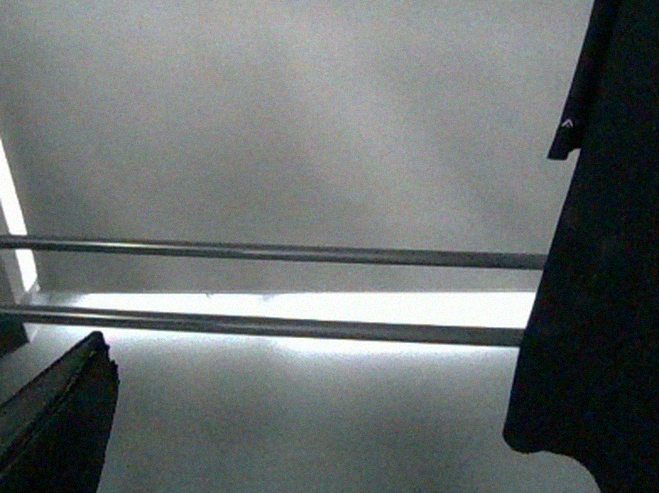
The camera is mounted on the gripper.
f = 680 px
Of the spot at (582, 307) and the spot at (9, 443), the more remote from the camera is the spot at (582, 307).
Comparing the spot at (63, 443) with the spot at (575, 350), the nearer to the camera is the spot at (63, 443).
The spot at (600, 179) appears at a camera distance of 26 in.
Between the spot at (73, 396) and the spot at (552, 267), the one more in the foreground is the spot at (73, 396).
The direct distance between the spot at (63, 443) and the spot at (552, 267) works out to 29 in.
